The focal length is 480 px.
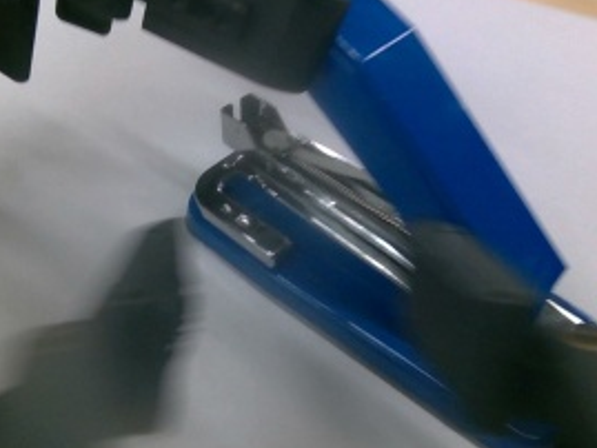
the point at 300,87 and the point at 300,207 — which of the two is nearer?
the point at 300,87

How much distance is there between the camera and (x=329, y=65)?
0.349 ft

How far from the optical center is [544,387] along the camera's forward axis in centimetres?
6.6

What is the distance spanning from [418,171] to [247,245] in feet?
0.21

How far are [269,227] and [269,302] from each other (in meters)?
0.02

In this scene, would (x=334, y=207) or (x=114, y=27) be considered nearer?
(x=334, y=207)

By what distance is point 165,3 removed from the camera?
0.320ft

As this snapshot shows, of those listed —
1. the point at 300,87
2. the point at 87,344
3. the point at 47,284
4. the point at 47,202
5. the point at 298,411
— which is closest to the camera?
the point at 87,344

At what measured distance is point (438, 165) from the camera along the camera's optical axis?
110 millimetres

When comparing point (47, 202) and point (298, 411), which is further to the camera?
point (47, 202)

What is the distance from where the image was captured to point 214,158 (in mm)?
203

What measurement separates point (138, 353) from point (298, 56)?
0.07 meters

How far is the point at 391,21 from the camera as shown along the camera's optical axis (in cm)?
10.8

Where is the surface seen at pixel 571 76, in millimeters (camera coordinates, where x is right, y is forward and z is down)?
(132, 247, -72)

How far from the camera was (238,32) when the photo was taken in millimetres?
99

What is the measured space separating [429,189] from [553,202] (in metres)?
0.10

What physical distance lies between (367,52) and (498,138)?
13.1 cm

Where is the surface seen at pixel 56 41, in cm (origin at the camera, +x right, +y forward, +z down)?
(-14.6, 27.8, -11.1)

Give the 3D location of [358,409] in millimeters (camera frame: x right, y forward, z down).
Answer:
(16, 133, 50)

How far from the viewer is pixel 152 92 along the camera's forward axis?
0.783 ft

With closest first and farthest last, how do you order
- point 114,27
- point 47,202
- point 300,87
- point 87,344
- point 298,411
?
point 87,344 → point 300,87 → point 298,411 → point 47,202 → point 114,27

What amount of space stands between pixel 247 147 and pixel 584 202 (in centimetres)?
12.7

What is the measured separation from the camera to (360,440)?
128mm
